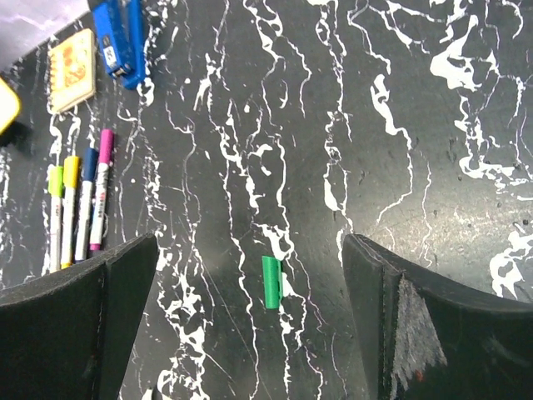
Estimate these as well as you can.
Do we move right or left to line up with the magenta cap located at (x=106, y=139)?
left

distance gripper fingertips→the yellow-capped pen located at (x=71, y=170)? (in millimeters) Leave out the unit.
355

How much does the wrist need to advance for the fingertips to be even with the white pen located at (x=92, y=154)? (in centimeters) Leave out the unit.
21.9

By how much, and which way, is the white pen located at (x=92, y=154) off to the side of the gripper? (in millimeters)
left 201

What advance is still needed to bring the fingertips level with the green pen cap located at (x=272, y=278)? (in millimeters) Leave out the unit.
38

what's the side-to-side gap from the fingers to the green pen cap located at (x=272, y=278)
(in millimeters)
right 13

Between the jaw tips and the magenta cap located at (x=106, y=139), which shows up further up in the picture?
the magenta cap located at (x=106, y=139)

